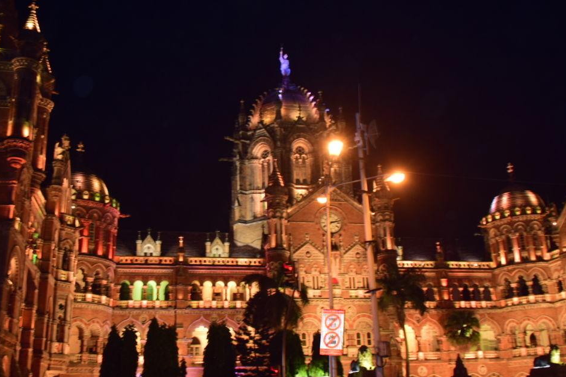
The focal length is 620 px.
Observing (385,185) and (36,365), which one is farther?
(385,185)

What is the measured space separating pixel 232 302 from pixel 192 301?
360cm

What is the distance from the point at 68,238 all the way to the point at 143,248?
1204 centimetres

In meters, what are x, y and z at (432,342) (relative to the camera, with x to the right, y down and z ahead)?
(14.27, 14.73, 59.01)

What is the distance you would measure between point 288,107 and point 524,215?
27.9 m

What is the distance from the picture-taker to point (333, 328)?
57.5 ft

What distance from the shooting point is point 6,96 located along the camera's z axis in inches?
1467

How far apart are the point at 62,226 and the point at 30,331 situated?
11.7 meters

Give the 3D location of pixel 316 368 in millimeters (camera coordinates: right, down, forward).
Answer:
(2369, 12597, 43053)

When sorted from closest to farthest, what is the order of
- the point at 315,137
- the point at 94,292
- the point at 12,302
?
1. the point at 12,302
2. the point at 94,292
3. the point at 315,137

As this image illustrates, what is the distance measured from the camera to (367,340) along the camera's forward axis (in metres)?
56.3

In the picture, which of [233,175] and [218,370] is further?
[233,175]

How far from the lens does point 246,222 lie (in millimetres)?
66996

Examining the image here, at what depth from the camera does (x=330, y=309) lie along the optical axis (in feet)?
61.3

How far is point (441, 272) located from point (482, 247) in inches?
475

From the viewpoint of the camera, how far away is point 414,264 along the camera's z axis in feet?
203

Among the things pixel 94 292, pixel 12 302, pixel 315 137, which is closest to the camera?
pixel 12 302

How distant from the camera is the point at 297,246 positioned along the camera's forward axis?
57.3 m

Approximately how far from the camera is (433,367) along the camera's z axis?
57078 mm

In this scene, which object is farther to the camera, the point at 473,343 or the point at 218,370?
the point at 473,343

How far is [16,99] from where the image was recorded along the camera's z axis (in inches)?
1459

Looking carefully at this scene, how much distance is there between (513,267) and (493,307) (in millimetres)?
4617

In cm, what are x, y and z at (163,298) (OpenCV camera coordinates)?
(-1080, 989, 5588)
